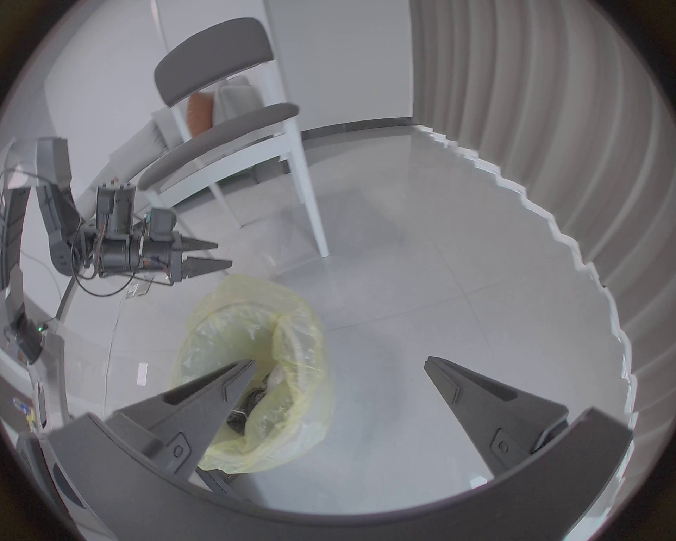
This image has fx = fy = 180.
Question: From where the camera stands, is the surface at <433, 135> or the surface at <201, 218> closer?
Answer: the surface at <201, 218>

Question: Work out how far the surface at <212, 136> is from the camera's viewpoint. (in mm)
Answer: 248 mm

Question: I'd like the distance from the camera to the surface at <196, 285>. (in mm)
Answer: 643 mm

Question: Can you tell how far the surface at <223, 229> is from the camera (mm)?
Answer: 839 mm

